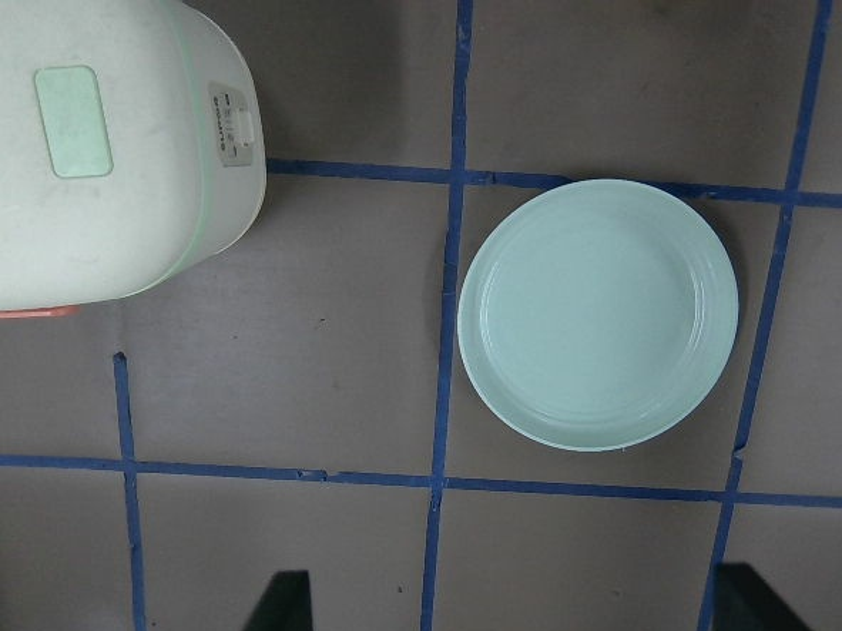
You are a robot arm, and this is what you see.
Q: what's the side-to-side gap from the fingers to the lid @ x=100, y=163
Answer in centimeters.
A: The left/right displacement of the lid @ x=100, y=163 relative to the tool tip is 16.8 centimeters to the left.
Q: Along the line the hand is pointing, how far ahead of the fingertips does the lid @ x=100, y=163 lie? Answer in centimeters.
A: Projected onto the approach axis, the distance from the fingertips to the lid @ x=100, y=163 comes to 13.8 centimeters.
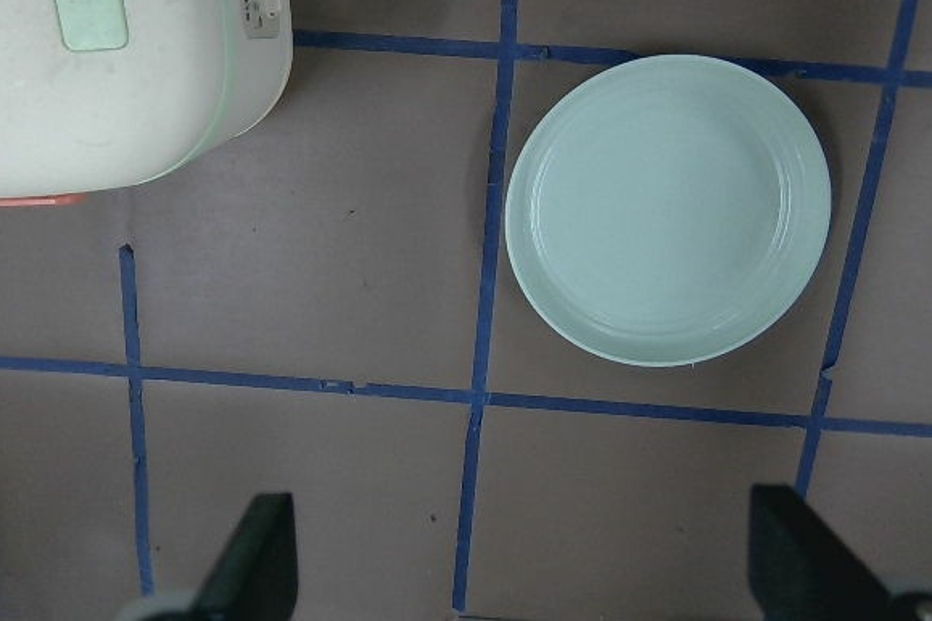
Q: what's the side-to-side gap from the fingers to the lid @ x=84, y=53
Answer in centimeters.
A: The left/right displacement of the lid @ x=84, y=53 relative to the tool tip is 16.0 centimeters to the left.
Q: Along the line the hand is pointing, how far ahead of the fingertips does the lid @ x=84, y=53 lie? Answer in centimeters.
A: Projected onto the approach axis, the distance from the fingertips to the lid @ x=84, y=53 comes to 14.2 centimeters.
